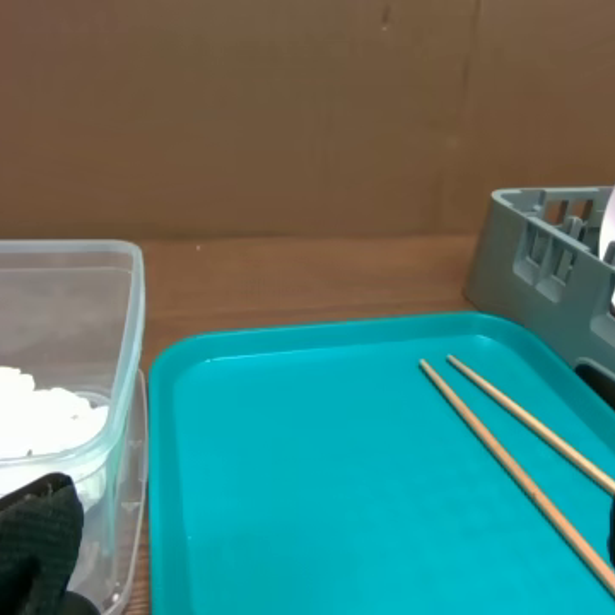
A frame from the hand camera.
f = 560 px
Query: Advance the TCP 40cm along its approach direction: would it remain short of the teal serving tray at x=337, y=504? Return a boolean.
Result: false
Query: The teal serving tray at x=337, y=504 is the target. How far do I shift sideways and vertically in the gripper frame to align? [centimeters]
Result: left by 0.6cm, down by 15.7cm
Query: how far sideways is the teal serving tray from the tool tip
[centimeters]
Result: left by 0.6cm
